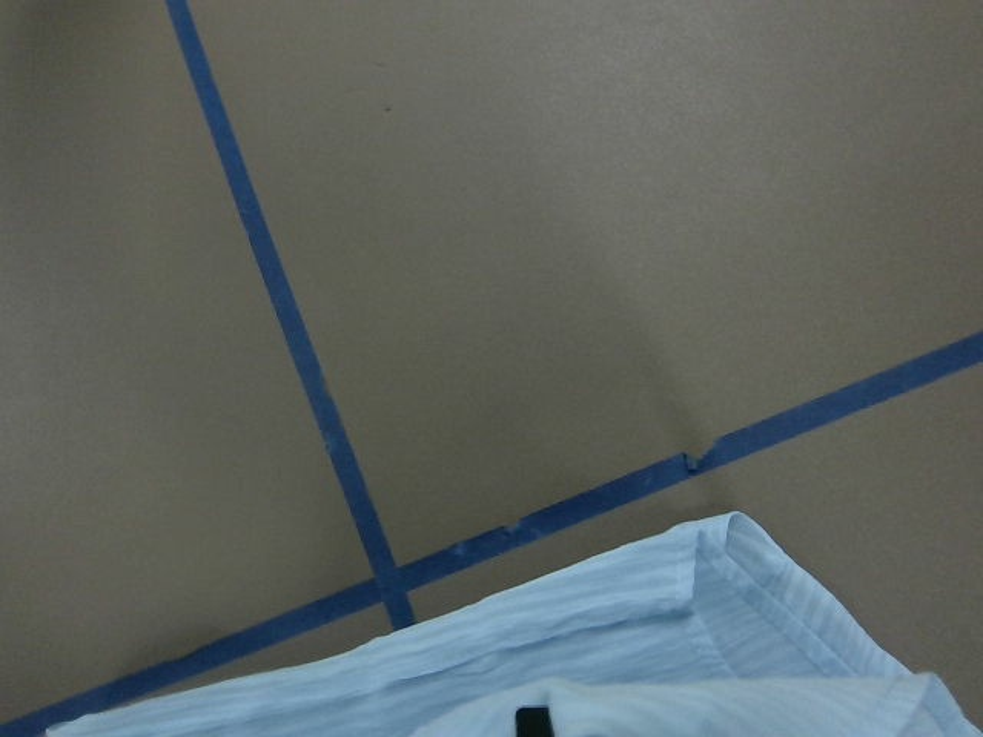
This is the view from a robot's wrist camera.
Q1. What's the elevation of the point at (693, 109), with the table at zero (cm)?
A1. 0.0 centimeters

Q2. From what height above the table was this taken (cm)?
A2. 27.5 centimeters

